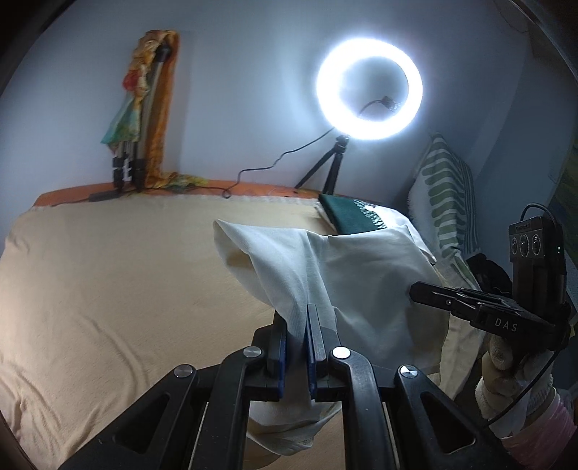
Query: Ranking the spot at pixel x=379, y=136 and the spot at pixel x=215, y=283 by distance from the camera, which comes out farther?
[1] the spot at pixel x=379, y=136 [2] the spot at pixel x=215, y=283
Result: 1
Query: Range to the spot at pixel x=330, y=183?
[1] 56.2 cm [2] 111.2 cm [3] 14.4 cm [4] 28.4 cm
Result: 1
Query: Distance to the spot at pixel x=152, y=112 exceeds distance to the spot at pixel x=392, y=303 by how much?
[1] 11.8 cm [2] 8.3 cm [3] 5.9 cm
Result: 1
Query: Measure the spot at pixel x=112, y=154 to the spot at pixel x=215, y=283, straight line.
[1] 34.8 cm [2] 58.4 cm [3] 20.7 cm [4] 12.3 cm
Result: 1
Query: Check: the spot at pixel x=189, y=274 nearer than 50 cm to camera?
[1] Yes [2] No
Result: 1
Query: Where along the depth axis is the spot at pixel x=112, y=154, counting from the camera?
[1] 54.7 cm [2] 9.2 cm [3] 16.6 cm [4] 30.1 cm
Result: 4
